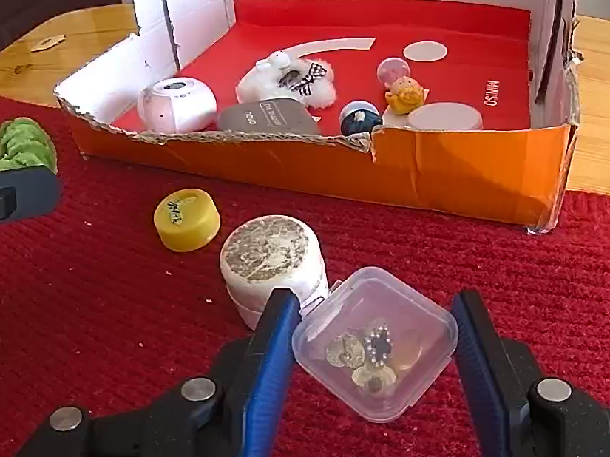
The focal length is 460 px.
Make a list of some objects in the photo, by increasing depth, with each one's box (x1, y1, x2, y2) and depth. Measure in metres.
- white cylindrical container: [220, 215, 329, 328], 0.146 m
- yellow bottle cap: [153, 189, 221, 252], 0.185 m
- dark blue ball: [341, 109, 382, 136], 0.219 m
- white cylindrical container: [407, 102, 484, 132], 0.226 m
- white cylindrical container: [138, 77, 217, 135], 0.229 m
- yellow flower toy: [385, 76, 427, 115], 0.246 m
- white plush toy: [236, 51, 337, 109], 0.267 m

